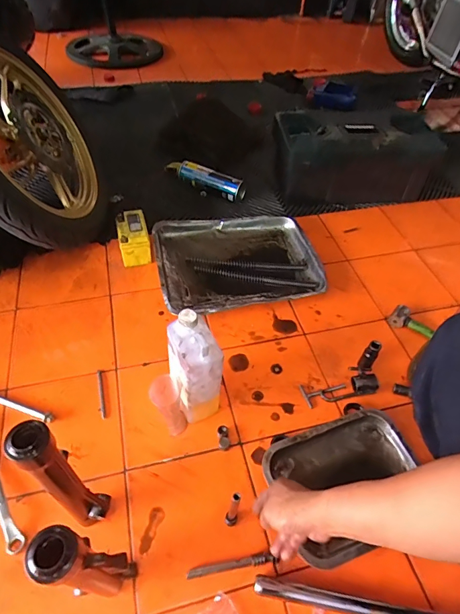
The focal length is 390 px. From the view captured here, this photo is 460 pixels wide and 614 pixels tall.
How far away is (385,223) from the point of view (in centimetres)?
110.3

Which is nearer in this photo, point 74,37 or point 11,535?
point 11,535

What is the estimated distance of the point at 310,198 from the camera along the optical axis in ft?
3.845

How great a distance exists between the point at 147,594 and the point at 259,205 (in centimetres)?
97.8

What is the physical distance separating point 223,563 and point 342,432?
281 millimetres

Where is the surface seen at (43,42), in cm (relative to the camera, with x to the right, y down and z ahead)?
(-107.2, -151.5, 224.6)

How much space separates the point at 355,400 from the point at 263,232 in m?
0.501

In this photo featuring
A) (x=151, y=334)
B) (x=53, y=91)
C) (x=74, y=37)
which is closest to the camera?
(x=151, y=334)

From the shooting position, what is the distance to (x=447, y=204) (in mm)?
1205

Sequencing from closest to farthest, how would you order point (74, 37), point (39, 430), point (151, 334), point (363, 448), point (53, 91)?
point (39, 430)
point (363, 448)
point (151, 334)
point (53, 91)
point (74, 37)

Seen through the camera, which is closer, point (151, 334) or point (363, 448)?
point (363, 448)

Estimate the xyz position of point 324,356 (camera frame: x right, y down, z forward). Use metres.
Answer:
(0.197, 0.103, 0.817)

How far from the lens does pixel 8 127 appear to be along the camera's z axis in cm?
84.1

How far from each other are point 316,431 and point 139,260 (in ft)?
1.882

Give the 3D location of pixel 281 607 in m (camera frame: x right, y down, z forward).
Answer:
(0.072, 0.413, 0.539)

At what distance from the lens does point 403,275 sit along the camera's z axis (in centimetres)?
100.9

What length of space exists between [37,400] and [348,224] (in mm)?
879

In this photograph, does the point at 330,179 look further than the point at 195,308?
Yes

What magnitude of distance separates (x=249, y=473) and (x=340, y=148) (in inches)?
33.33

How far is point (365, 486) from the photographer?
1.440 feet

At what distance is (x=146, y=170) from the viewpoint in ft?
4.018

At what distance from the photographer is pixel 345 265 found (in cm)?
100.7

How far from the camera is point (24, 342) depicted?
810 millimetres
